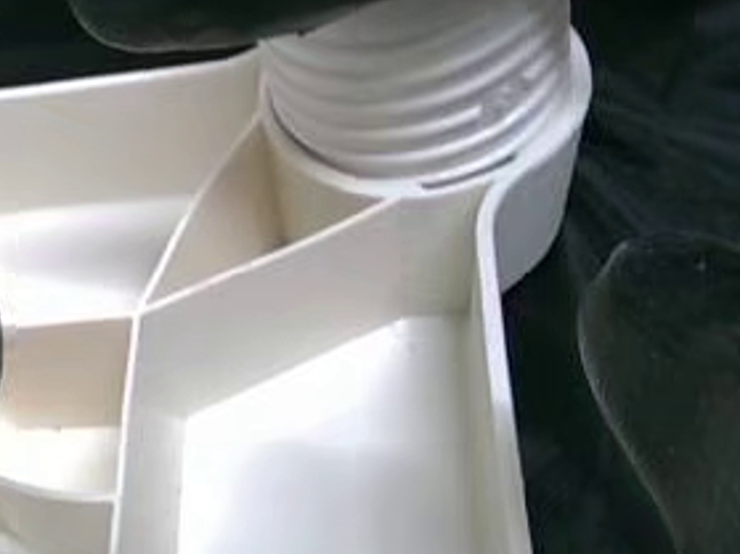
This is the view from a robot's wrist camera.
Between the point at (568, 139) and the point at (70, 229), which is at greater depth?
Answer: the point at (70, 229)
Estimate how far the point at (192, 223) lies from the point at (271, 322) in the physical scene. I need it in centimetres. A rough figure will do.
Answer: 2 centimetres
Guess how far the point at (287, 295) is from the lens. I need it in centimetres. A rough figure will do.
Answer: 16 centimetres
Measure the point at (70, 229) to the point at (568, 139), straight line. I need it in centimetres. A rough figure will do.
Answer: 9 centimetres
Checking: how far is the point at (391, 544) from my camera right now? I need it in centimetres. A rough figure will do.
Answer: 15 centimetres
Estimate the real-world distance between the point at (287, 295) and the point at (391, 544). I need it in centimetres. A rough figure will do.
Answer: 4 centimetres
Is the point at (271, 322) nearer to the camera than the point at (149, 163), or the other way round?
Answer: the point at (271, 322)
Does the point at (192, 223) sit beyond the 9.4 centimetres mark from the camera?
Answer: yes
